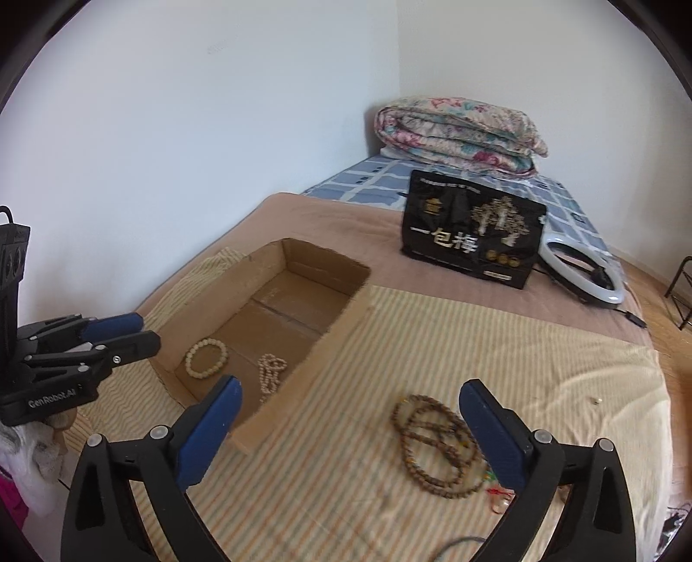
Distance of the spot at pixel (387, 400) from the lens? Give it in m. Approx. 0.264 m
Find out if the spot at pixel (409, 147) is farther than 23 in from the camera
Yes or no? Yes
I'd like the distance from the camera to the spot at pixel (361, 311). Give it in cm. Approx. 33.5 cm
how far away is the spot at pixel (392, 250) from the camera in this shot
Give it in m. Approx. 0.474 m
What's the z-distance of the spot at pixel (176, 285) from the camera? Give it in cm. Approx. 41.4 cm
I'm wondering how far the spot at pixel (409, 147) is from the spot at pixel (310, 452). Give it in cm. Approx. 114.3 cm
